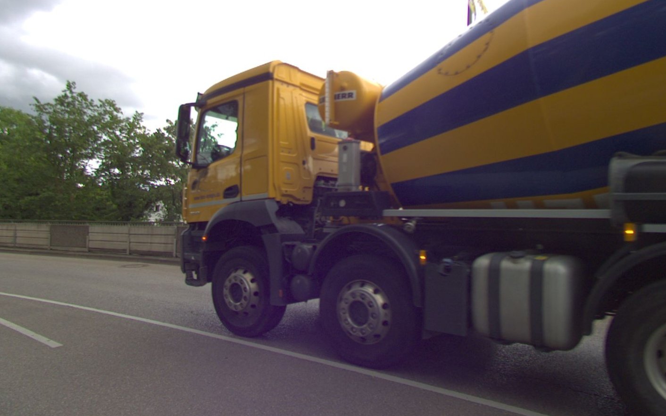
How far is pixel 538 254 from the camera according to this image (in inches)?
140

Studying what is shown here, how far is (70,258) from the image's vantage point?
15061 mm

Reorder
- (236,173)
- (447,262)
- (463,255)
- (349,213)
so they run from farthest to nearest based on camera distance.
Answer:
(236,173), (349,213), (463,255), (447,262)

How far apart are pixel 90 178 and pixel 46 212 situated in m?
5.57

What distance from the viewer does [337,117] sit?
4.78 metres

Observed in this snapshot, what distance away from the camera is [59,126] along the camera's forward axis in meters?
23.9

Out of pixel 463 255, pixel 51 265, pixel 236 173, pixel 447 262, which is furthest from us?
pixel 51 265

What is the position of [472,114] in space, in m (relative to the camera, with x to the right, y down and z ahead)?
(1.50, -0.97, 5.15)

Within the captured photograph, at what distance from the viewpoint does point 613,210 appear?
3.42 meters

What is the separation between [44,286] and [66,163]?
2074 centimetres

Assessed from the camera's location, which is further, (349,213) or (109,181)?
(109,181)

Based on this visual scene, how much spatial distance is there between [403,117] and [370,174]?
1.20 meters

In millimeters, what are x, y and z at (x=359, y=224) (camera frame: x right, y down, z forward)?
(276, 170, 4893)

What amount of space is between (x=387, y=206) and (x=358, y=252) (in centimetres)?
100

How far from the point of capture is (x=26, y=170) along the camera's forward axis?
30.0m

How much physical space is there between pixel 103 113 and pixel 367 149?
1034 inches

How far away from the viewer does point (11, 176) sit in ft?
97.3

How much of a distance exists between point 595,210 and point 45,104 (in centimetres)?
2982

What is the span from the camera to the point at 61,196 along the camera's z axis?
79.3 feet

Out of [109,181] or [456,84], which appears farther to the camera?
[109,181]

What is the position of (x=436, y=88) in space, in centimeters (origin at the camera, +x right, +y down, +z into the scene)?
(98, -110, 454)

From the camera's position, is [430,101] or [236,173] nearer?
[430,101]

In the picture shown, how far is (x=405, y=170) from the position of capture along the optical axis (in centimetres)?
588
